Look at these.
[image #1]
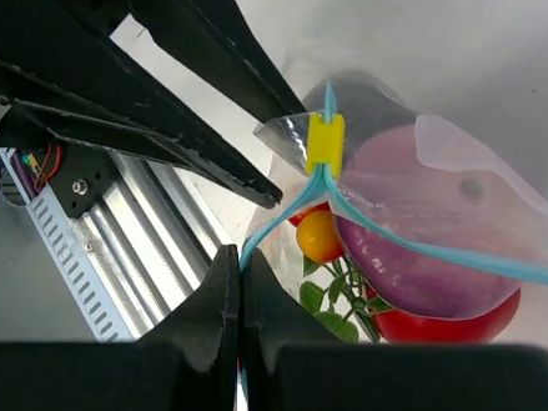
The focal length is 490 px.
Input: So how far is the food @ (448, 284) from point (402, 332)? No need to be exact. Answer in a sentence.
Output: The straight-line distance between the food @ (448, 284) and point (402, 332) is 0.04 m.
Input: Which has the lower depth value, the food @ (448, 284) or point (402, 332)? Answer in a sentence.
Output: Out of the food @ (448, 284) and point (402, 332), closest to the camera is the food @ (448, 284).
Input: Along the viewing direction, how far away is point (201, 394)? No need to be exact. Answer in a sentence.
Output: Along the camera's viewing axis, point (201, 394) is 0.05 m out.
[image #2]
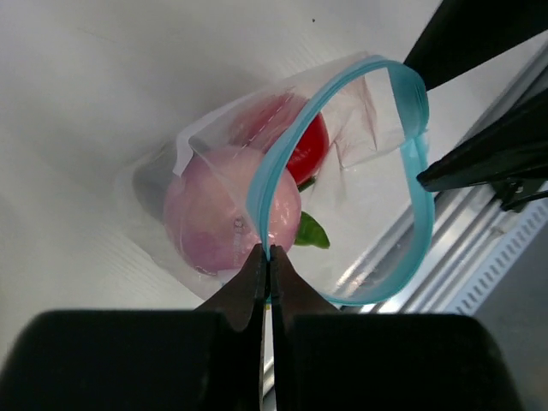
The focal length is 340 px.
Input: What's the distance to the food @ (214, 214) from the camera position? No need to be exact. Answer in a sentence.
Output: Looking through the camera, the food @ (214, 214) is about 0.19 m away.
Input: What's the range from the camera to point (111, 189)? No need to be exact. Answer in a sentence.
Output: From the lens, point (111, 189) is about 0.27 m away.
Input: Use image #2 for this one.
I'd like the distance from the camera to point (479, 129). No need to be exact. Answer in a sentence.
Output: Point (479, 129) has a depth from the camera of 0.38 m.
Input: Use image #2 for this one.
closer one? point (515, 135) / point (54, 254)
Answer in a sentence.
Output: Between point (515, 135) and point (54, 254), the lens is nearest to point (515, 135).
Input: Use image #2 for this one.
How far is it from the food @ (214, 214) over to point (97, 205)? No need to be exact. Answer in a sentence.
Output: The 3D distance between the food @ (214, 214) and point (97, 205) comes to 0.14 m.
